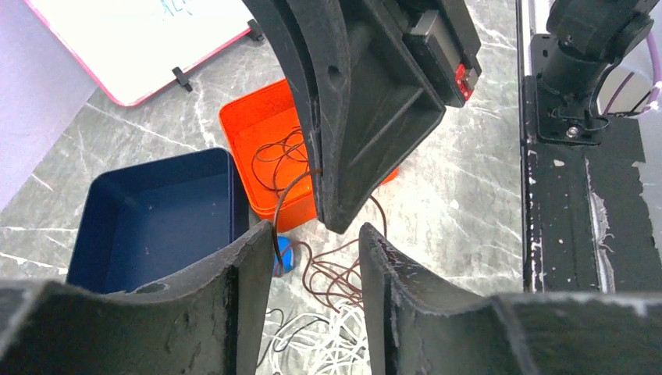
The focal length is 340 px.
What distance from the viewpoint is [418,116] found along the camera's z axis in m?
0.162

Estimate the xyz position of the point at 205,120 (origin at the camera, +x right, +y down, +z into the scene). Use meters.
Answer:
(-0.194, -0.108, 0.525)

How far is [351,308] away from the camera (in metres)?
0.352

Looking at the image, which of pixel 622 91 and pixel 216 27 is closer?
pixel 622 91

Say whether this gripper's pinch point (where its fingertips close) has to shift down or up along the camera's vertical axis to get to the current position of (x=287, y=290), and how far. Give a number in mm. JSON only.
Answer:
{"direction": "down", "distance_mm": 94}

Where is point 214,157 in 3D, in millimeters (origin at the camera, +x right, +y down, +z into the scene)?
(-148, -41, 429)

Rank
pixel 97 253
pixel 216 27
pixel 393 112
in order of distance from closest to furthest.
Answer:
pixel 393 112 → pixel 97 253 → pixel 216 27

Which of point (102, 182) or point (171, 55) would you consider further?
point (171, 55)

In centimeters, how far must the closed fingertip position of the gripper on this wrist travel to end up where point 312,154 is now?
3.4

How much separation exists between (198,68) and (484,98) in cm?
47.3

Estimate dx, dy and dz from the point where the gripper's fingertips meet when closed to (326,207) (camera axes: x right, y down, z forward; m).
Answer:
(0.004, -0.009, 0.012)

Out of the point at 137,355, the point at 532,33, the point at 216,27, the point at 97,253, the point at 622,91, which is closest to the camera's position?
the point at 137,355

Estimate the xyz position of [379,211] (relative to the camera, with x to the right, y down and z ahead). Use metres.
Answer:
(0.059, 0.026, 0.403)

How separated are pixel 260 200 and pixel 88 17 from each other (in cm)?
38.0

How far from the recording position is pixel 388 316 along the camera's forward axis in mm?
83

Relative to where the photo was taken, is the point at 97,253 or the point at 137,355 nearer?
the point at 137,355

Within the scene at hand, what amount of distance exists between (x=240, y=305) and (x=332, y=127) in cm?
7.6

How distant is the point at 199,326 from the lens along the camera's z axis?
0.066m

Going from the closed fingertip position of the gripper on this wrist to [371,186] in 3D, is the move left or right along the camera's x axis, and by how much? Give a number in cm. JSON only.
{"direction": "right", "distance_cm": 2.7}

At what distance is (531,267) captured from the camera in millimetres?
346

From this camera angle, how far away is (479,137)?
433 mm

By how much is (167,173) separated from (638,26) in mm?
544

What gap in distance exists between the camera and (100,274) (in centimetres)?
40.1

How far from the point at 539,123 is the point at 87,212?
564mm

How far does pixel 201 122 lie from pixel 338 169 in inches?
17.31

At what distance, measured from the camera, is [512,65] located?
48.7 centimetres

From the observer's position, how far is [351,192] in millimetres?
161
